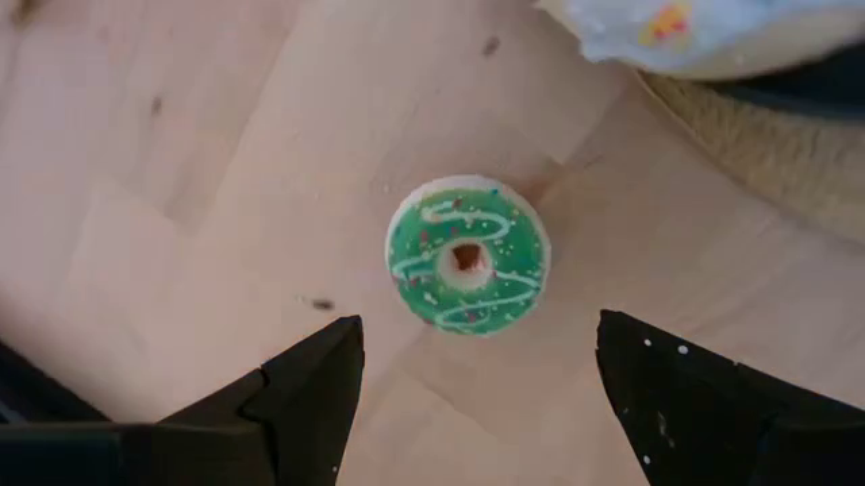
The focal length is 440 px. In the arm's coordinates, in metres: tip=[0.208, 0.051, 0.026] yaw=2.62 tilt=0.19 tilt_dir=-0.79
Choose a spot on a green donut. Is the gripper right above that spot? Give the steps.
Green donut: at (468, 263)
Going straight down, the gripper lands at: (483, 292)
Offset right in the picture ≈ -0.005 m
Offset up in the picture ≈ 0.007 m
Picture right, in the arm's axes = (cos(yaw), sin(yaw)) = (cos(2.62), sin(2.62)) = (-0.867, 0.498)
Picture up, in the arm's axes = (-sin(yaw), cos(yaw)) = (-0.498, -0.867)
Move = offset right * picture right + offset up * picture up = -0.005 * (-0.867, 0.498) + 0.007 * (-0.498, -0.867) = (0.001, -0.009) m
Goal = tip + move = (0.208, 0.051) + (0.001, -0.009) = (0.209, 0.042) m
Distance to move = sqrt(0.001^2 + (-0.009)^2) = 0.009 m
Lined up (within 0.02 m)? 0.009 < 0.02, so yes
